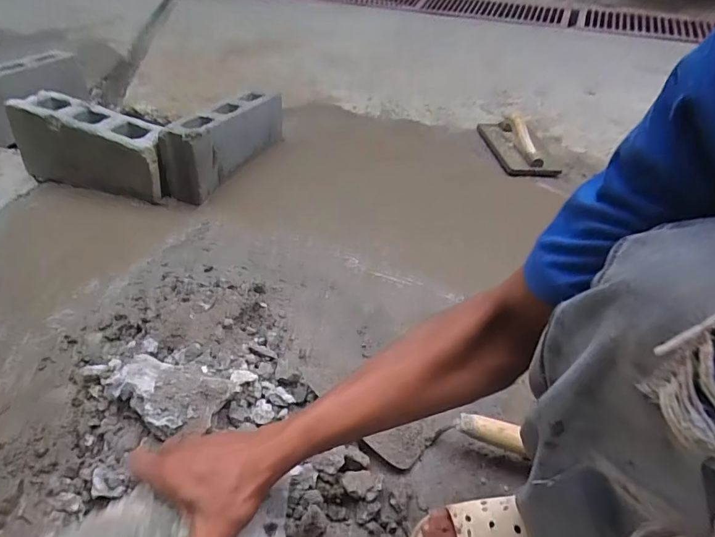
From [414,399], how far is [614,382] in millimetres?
183

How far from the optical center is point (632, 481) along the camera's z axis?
0.231 metres

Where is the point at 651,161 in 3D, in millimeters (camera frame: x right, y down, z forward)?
(142, -52, 222)

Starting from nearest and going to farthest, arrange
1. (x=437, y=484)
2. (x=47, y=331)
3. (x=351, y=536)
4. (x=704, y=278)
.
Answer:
(x=704, y=278) → (x=351, y=536) → (x=437, y=484) → (x=47, y=331)

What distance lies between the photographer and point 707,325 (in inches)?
6.44

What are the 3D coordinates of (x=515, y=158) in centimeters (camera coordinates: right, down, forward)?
(40.2, -28.4, 114.5)

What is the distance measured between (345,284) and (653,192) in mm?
623

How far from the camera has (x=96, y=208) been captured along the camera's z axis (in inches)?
38.58

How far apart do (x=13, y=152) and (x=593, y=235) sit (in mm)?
1491

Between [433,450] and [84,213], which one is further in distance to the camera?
[84,213]

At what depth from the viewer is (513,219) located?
1043 mm

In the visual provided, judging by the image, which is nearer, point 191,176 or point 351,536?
point 351,536

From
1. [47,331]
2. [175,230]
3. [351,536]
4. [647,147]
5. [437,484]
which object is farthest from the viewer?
[175,230]

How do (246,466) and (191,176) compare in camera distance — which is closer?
(246,466)

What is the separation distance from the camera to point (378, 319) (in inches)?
29.85

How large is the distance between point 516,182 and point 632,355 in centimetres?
99.3

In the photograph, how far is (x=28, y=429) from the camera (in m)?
0.559

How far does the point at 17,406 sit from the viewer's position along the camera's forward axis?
1.916 feet

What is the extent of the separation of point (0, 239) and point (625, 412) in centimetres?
113.2

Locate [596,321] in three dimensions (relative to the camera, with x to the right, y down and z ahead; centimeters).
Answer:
(10.7, 2.4, 20.4)

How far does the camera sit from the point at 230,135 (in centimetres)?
113.9

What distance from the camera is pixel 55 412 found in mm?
581

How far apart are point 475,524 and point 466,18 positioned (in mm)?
2051
